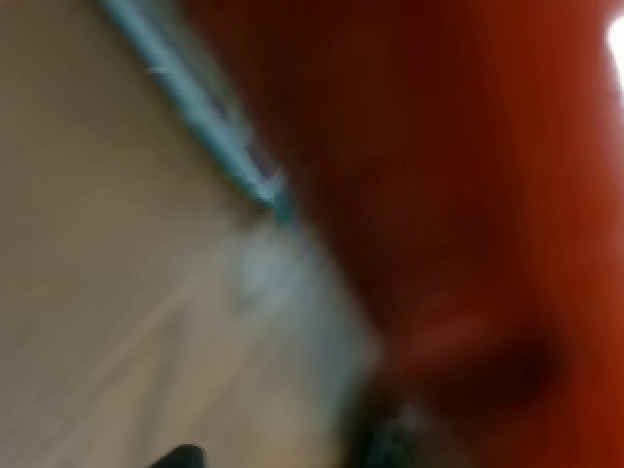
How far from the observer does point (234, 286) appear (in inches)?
17.69

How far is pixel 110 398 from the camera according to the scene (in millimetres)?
350

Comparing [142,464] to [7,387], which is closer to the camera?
[7,387]

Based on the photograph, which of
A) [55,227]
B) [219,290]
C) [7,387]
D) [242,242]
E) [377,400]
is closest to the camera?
[7,387]

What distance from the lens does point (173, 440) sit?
0.378m

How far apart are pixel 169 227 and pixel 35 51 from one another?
0.117m

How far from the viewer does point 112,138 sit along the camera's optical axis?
1.276 feet

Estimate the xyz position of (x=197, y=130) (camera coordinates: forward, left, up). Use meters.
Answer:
(0.450, 0.073, 0.068)

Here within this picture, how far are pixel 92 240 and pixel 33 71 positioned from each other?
0.089 metres

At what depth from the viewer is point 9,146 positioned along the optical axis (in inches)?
13.16

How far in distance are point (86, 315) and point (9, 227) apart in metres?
0.056

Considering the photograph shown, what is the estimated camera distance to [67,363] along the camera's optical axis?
1.100 feet

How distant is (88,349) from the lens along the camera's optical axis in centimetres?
34.5

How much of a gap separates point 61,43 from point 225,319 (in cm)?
18.5

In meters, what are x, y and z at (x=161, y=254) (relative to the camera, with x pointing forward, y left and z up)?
(0.401, 0.086, -0.012)

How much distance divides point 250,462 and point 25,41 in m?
0.273

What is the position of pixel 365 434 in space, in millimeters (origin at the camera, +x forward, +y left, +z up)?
(550, -46, -169)

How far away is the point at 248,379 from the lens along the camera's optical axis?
0.441m

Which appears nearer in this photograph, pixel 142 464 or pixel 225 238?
pixel 142 464

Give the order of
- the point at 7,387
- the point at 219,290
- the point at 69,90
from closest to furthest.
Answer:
the point at 7,387 < the point at 69,90 < the point at 219,290

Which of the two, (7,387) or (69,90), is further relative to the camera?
(69,90)

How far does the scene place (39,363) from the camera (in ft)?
1.058

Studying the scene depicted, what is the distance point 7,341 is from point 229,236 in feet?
0.567
